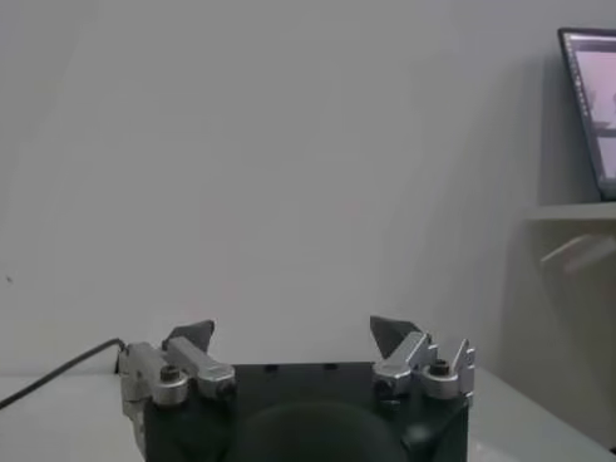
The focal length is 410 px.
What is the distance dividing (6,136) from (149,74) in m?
0.195

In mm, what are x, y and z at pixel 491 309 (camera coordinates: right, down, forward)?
(263, 113, 608)

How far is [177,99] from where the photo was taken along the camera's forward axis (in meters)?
0.527

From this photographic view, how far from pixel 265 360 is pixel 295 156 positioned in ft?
0.915

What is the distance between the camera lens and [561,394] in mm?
626

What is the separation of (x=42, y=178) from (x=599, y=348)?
82.0 centimetres

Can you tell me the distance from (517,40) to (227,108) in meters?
0.423

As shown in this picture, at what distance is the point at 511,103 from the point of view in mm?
607

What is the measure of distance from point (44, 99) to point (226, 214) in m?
0.269

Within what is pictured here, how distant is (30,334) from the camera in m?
0.509

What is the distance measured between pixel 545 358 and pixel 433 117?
388mm

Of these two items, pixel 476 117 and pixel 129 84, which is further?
pixel 476 117

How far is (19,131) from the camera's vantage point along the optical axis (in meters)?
0.497

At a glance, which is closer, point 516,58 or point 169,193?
point 169,193

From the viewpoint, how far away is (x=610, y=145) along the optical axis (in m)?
0.546

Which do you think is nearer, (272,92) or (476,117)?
(272,92)

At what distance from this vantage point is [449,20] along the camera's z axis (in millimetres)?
587

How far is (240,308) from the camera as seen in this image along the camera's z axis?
1.804 feet

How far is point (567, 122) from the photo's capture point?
62.3 centimetres

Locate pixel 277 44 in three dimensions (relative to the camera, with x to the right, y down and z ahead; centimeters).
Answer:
(-4.0, -24.5, 54.7)

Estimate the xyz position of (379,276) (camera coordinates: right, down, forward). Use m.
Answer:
(0.098, 0.064, 0.580)
